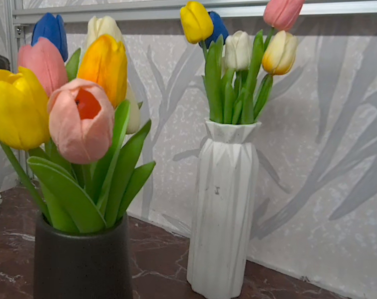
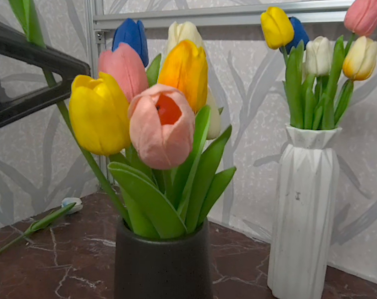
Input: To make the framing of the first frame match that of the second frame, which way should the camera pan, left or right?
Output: left
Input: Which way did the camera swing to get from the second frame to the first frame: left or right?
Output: right
